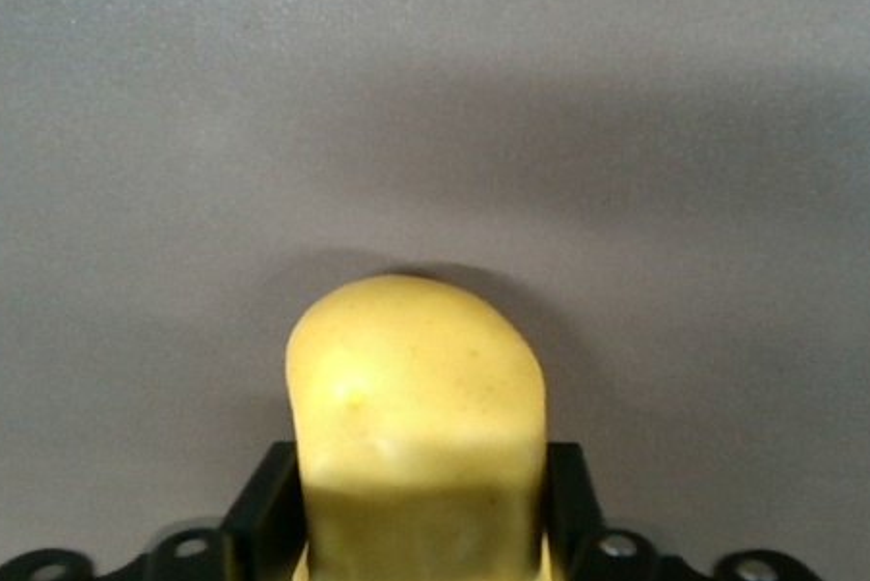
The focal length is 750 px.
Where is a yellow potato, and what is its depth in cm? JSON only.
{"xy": [417, 466], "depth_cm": 13.4}
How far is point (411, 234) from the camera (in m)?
0.16
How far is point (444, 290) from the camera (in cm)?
15.3
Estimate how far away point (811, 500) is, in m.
0.17
